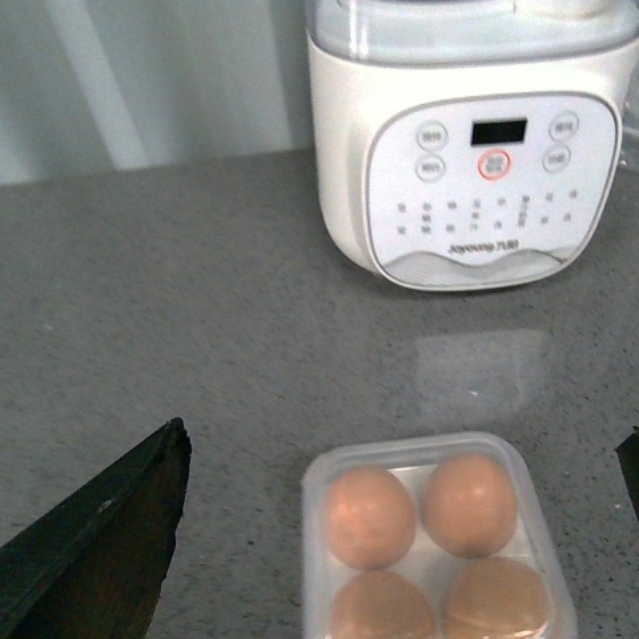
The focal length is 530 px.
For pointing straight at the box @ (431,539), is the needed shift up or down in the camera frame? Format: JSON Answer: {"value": "down"}
